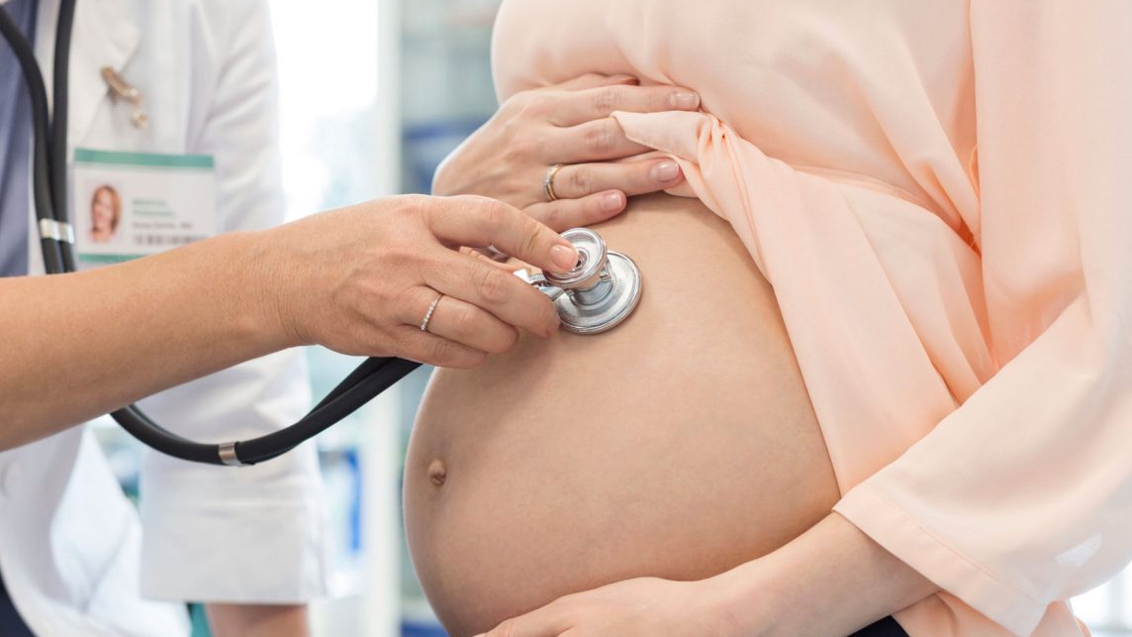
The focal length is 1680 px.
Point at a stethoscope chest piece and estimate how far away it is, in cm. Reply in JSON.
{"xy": [592, 286], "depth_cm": 72.8}
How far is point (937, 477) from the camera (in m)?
0.658
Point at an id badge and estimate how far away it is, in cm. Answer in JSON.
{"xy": [141, 204], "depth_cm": 100.5}
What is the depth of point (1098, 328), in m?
0.654
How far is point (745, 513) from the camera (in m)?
0.695
